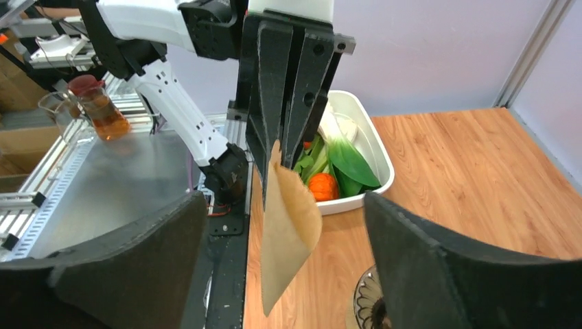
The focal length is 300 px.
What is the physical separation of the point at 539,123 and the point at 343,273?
0.650 metres

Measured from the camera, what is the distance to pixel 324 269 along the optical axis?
55.4 centimetres

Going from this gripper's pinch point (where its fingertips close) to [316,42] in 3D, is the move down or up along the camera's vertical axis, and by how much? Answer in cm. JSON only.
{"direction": "up", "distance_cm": 9.4}

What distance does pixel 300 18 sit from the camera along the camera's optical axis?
0.197m

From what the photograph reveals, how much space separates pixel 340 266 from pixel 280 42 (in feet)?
1.540

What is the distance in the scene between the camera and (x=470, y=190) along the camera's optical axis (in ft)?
2.122

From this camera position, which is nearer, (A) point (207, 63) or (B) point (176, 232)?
(B) point (176, 232)

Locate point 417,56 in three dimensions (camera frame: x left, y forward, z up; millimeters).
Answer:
(-336, 759, 276)

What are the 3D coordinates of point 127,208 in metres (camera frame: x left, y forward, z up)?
(0.370, 0.675, -0.106)

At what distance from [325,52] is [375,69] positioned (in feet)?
2.153

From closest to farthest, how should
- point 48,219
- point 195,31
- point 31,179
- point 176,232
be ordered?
point 176,232, point 195,31, point 48,219, point 31,179

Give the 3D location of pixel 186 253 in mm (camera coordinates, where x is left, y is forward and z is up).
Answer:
(41, 119, -37)

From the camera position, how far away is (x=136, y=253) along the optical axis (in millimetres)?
82

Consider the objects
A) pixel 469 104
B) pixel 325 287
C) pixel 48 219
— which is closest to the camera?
pixel 325 287

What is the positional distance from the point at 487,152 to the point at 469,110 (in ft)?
0.541

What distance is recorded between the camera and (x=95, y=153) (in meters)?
0.808

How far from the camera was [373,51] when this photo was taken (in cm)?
74.9

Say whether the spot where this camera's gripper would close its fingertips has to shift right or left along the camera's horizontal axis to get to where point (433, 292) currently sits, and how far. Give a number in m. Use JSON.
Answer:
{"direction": "right", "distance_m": 0.046}

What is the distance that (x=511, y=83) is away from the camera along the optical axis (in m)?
0.807

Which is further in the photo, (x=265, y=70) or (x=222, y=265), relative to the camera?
(x=222, y=265)

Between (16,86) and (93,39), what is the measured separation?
8.103ft

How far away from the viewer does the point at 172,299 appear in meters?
0.106

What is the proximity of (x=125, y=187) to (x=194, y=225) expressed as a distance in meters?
0.690

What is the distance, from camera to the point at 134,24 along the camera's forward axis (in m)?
0.380

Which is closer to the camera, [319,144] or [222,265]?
[222,265]

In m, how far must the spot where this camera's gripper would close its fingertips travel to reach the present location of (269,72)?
0.089

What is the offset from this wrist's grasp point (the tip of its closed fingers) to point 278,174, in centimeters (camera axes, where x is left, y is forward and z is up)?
(-0.1, 1.0, 1.2)
